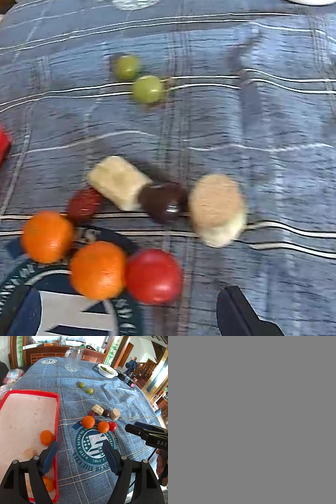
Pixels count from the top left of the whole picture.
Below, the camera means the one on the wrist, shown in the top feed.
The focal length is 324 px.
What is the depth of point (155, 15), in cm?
36.3
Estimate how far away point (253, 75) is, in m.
0.247
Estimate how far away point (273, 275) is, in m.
0.174
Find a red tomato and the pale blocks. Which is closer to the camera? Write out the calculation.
Red tomato: at (154, 276), depth ≈ 17.4 cm
Pale blocks: at (118, 181), depth ≈ 21.1 cm
Compare the depths: 17.4 < 21.1
Closer to the camera: red tomato
